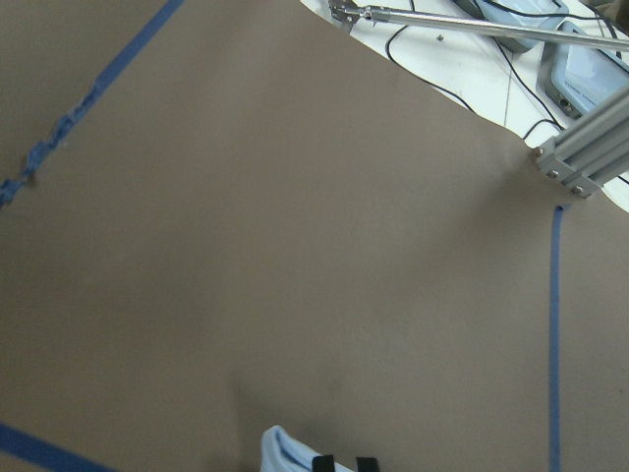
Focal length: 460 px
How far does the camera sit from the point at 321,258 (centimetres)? Roughly 32.5 centimetres.
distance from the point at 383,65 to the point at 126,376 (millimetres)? Around 359 millimetres, point to point.
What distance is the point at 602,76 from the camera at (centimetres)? I'd say 80.8 centimetres.
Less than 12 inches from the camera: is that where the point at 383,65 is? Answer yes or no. no
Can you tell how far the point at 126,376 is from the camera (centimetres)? 24.4 centimetres from the camera.
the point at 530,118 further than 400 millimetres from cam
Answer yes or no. yes
